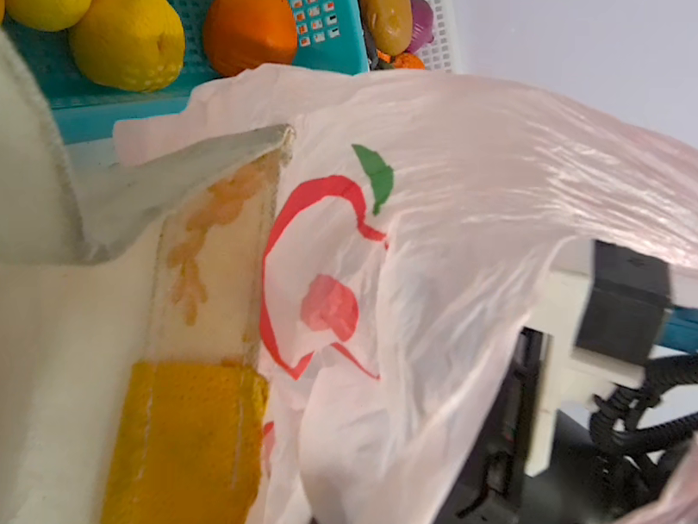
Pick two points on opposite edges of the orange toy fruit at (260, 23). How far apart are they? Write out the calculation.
Physical span ≈ 7.1 cm
Edges: (203, 36), (293, 17)
Apparent span = sqrt((293 - 203)^2 + (36 - 17)^2) = 92 px
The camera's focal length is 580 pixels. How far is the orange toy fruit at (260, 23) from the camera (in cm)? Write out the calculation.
Depth = focal length * physical span / apparent span = 580 * 7.1 / 92 = 44.8 cm
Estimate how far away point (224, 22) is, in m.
0.446
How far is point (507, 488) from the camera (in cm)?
21.7
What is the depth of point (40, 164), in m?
0.101
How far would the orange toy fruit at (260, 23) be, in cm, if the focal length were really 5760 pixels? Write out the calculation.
Depth = focal length * physical span / apparent span = 5760 * 7.1 / 92 = 444.5 cm
